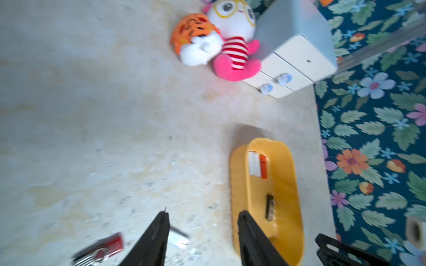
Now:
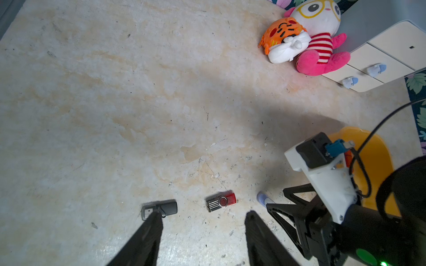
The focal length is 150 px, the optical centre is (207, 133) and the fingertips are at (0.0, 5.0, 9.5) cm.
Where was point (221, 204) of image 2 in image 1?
[97, 258]
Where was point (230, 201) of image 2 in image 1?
[113, 249]
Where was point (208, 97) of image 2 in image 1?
[85, 109]
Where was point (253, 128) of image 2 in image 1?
[158, 145]
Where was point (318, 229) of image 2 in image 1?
out of view
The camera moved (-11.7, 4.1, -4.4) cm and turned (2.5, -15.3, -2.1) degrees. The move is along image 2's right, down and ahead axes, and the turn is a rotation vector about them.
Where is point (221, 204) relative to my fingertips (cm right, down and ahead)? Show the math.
Same point in image 1: (97, 258)
Lens distortion: small
With the camera's turn undone = (97, 258) rotated by (-2.5, 15.3, 2.1) degrees = (143, 247)
Parallax in x = 143 - 221 = -78 px
Pixels from centre = 143 - 207 = -64 px
Depth = (focal length × move right - pixels from centre × move ahead) / parallax = (150 × (-11.7) - (-64) × (-4.4)) / (-78) = (-1755 - 281.6) / (-78) = -2036.6 / (-78) = 26.1 cm
Right of the camera ≈ 2.5 cm
Down from the camera ≈ 11.7 cm
Offset = (right, down, depth) - fingertips = (2.5, 11.7, 26.1) - (0.0, 5.0, 9.5) = (2.5, 6.7, 16.6) cm
Between the fingers? no
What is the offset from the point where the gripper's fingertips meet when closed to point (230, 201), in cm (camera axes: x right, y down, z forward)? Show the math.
Same point in image 1: (113, 249)
Lens distortion: small
With the camera's turn undone = (113, 249) rotated by (-2.5, 15.3, 2.1) degrees = (156, 242)
Parallax in x = 156 - 230 = -74 px
Pixels from centre = 156 - 207 = -51 px
Depth = (focal length × move right - pixels from centre × move ahead) / parallax = (150 × (-11.7) - (-51) × (-4.4)) / (-74) = (-1755 - 224.4) / (-74) = -1979.4 / (-74) = 26.7 cm
Right of the camera ≈ 4.1 cm
Down from the camera ≈ 11.4 cm
Offset = (right, down, depth) - fingertips = (4.1, 11.4, 26.7) - (0.0, 5.0, 9.5) = (4.1, 6.4, 17.2) cm
Between the fingers? no
